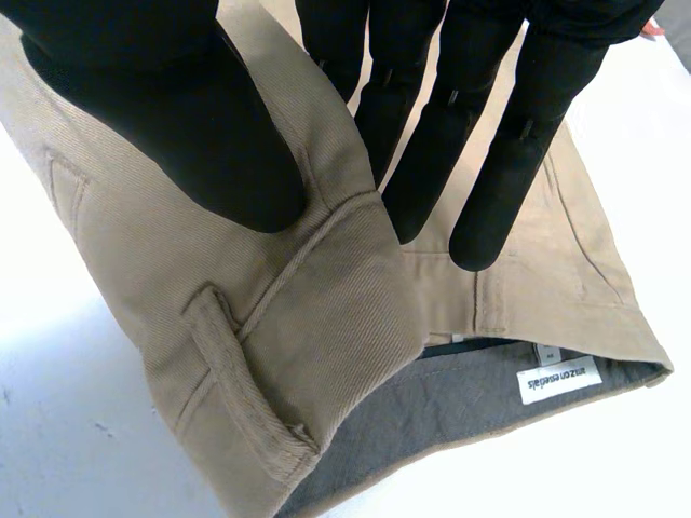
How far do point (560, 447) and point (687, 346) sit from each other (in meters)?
0.16

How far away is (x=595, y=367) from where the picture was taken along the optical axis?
0.28 m

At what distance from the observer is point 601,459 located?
0.27 meters

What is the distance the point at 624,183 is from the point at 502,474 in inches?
11.23

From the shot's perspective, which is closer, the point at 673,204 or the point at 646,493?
the point at 646,493

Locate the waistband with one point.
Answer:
(336, 313)

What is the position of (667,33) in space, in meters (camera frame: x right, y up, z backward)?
(0.457, 0.311, -0.592)

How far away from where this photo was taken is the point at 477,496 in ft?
0.77

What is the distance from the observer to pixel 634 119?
0.44 m

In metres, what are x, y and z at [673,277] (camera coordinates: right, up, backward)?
(0.277, -0.019, -0.352)

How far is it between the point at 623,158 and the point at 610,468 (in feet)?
0.91

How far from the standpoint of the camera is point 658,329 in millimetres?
326

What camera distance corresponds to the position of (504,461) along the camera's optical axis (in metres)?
0.25

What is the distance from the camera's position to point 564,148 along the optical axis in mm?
358

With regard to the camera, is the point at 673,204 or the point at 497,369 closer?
the point at 497,369

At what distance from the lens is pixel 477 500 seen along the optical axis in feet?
0.77

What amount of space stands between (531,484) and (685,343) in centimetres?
18.8

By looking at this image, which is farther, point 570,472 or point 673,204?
point 673,204
